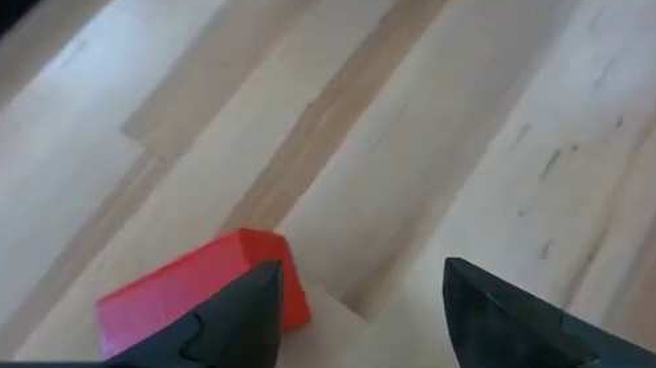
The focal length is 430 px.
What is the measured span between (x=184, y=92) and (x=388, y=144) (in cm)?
7.4

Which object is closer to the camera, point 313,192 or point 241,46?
point 313,192

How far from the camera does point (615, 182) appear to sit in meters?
0.134

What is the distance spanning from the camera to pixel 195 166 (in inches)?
5.64

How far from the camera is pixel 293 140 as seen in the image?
14.4 centimetres

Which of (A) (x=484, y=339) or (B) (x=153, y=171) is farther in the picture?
(B) (x=153, y=171)

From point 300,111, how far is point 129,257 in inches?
2.86

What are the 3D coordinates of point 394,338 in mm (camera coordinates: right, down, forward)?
(19, 44, 121)

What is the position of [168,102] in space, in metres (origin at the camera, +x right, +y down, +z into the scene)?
(-0.056, -0.028, 0.152)

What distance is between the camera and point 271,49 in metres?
0.157

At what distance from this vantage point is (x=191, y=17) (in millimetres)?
164

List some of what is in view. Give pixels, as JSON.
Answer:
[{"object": "small red block", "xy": [188, 299]}]

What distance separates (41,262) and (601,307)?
0.561 feet

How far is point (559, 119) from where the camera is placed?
0.142m

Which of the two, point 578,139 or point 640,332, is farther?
point 578,139

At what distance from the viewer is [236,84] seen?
0.502ft

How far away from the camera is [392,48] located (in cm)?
15.5
